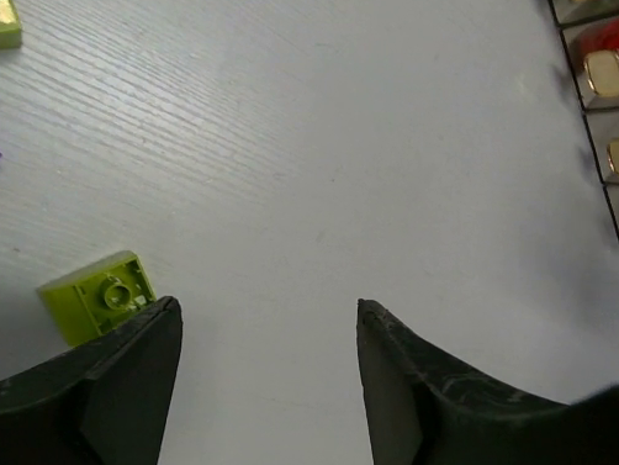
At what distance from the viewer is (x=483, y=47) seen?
370 mm

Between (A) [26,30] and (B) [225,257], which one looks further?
(B) [225,257]

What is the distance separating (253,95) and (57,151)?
109 millimetres

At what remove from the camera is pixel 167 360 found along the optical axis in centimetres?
12.7

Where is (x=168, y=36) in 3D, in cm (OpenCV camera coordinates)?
(-7.3, -10.1, 25.0)

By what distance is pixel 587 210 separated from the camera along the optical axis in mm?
467

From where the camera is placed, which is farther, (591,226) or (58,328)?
(591,226)

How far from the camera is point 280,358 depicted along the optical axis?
1.012 feet

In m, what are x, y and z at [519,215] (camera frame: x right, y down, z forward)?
(0.176, -0.014, 0.416)

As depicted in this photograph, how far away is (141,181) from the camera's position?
0.251m

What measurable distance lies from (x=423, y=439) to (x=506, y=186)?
0.365m

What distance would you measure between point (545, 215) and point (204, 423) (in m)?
0.336

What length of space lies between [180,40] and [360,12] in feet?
0.392

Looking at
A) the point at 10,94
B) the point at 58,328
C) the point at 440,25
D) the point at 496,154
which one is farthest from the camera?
the point at 496,154

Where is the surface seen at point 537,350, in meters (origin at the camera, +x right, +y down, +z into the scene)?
(0.211, 0.110, 0.453)

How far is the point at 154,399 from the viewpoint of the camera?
0.114 m

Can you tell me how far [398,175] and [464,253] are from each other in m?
0.093

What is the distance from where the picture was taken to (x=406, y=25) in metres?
0.330

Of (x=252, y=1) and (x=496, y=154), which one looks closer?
(x=252, y=1)

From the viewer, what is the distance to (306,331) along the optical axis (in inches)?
12.47

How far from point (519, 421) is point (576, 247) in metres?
0.481

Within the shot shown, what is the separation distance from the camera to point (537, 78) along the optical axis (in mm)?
406

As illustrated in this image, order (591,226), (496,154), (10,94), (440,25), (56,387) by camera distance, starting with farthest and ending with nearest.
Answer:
(591,226) → (496,154) → (440,25) → (10,94) → (56,387)
